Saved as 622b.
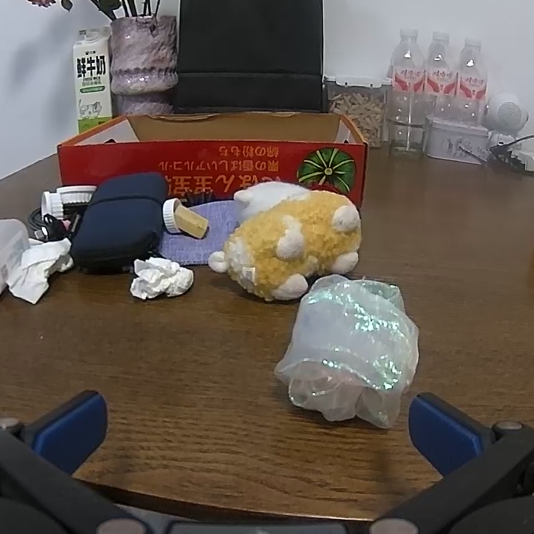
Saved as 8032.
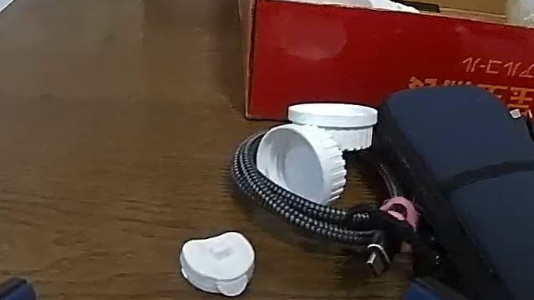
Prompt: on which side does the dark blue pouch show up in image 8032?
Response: Right

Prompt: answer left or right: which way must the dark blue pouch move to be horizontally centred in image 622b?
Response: Right

